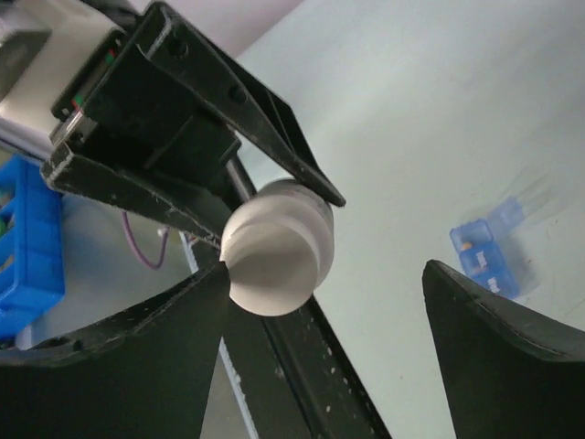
Query: closest to cam between the surface at [275, 198] and the surface at [213, 181]?
Result: The surface at [275, 198]
Query: Can you see whether the surface at [356, 262] or the surface at [222, 291] is farther from the camera?
Result: The surface at [356, 262]
Query: Of the two, the surface at [352, 177] and the surface at [143, 396], which one is farther back?
Result: The surface at [352, 177]
